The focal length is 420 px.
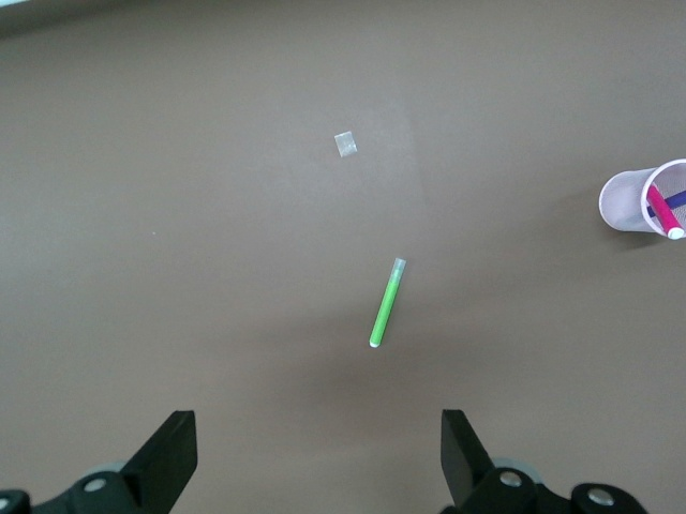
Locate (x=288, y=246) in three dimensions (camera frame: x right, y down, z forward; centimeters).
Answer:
(-8.1, -2.1, 59.0)

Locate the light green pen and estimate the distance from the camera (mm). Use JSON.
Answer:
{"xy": [386, 303], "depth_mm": 585}

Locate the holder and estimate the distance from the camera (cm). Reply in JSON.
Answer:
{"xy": [645, 199], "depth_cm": 47.3}

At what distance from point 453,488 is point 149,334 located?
1.912 ft

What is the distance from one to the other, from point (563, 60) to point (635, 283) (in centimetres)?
32.1

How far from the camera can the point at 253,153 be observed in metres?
0.578

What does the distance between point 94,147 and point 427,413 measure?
0.614 metres

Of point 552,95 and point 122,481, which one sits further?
point 552,95

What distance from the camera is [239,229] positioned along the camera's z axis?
0.590 m

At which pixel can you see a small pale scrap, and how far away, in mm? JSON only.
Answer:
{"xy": [343, 142], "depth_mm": 571}

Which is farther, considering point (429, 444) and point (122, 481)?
point (429, 444)

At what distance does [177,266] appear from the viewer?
0.599m

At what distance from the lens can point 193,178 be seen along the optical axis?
585 millimetres

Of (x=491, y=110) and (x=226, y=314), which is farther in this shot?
(x=226, y=314)

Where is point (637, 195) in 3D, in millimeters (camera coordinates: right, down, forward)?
(345, -79, 488)

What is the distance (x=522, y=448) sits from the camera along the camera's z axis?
1.998 feet

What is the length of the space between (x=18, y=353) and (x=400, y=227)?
0.604 m

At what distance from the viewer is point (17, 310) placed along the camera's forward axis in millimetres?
616

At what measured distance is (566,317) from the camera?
58.6cm

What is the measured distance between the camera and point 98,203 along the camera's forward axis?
1.948 feet
